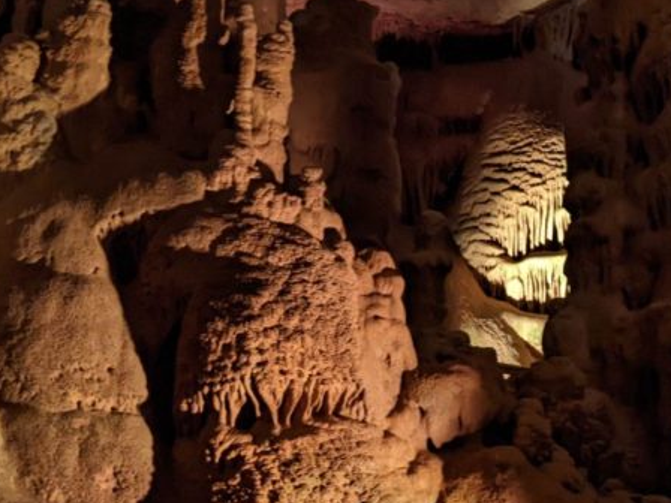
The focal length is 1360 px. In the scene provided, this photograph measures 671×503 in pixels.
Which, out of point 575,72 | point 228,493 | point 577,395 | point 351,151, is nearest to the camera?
point 228,493

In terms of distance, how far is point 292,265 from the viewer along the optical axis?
6.95 m

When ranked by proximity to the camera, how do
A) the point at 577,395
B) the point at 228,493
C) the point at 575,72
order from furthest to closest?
1. the point at 575,72
2. the point at 577,395
3. the point at 228,493

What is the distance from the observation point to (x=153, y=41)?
8155 mm

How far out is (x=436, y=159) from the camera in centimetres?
1715

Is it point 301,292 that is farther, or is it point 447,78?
point 447,78

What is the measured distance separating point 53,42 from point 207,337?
1996mm

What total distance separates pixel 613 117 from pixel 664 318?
2.37 m

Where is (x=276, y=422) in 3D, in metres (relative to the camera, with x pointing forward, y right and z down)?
(6.74, -0.29, 0.85)

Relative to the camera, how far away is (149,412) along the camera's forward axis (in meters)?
6.83

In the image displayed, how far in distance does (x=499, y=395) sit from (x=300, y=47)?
4966 millimetres

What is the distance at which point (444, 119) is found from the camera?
1741 cm

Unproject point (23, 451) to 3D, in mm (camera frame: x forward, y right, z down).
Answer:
(6287, -1415, 909)

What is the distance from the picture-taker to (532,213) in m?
15.5

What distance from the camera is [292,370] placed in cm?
676

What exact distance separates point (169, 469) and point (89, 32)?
2481 millimetres

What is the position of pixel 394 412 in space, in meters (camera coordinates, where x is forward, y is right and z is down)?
(7.39, 0.32, 0.88)

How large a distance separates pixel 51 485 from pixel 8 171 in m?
1.77

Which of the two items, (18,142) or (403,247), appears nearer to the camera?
(18,142)

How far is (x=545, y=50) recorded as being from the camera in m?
17.5

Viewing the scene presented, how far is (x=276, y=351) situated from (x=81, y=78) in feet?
6.44

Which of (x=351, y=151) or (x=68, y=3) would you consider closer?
(x=68, y=3)

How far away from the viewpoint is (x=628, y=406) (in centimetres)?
1039
